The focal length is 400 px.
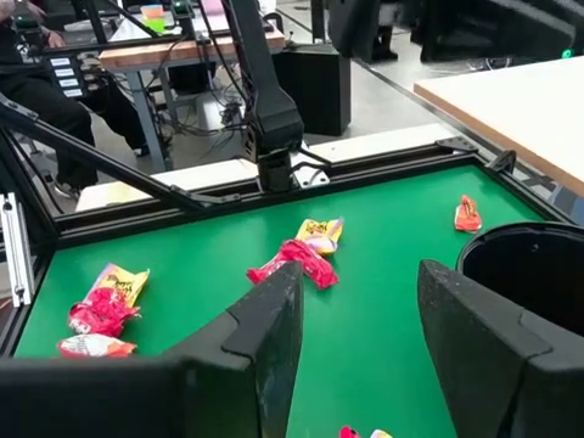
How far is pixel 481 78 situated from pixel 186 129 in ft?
7.030

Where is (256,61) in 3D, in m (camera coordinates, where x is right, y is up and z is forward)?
(-0.049, 0.221, 0.555)

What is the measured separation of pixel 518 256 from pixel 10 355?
0.557 metres

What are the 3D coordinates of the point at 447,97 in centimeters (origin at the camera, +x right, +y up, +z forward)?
(36.9, 28.8, 90.8)

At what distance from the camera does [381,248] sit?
1.795 feet

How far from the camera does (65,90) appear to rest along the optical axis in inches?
71.77

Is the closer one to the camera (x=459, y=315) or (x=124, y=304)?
(x=459, y=315)

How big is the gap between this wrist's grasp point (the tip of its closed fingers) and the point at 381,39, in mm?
189

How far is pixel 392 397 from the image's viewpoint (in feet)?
1.226

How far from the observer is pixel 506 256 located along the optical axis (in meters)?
0.366

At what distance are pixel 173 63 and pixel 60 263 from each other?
4.665ft

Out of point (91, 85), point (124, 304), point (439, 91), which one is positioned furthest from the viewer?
point (91, 85)

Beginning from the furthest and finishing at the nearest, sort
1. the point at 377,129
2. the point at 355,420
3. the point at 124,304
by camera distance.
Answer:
the point at 377,129
the point at 124,304
the point at 355,420

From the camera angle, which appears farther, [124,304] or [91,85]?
[91,85]

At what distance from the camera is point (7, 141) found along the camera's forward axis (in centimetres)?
52.9

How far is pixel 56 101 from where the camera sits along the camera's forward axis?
1792 mm

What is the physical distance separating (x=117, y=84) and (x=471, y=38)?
80.08 inches

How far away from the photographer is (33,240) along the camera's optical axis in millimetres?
595

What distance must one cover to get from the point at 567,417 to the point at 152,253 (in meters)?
0.592

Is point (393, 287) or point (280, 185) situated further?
point (280, 185)

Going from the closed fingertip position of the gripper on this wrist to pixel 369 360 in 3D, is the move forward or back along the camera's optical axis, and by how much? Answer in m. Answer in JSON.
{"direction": "forward", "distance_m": 0.300}

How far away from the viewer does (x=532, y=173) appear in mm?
671

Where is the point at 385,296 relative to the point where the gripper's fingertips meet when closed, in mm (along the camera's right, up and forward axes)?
(96, -77, 370)

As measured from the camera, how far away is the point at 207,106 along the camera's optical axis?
119.24 inches

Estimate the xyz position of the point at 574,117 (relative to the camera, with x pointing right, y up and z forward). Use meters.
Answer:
(0.589, 0.211, 0.771)

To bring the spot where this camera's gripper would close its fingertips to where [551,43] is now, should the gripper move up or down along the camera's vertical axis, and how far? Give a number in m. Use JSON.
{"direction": "up", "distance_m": 0.117}

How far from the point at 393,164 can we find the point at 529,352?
0.679 m
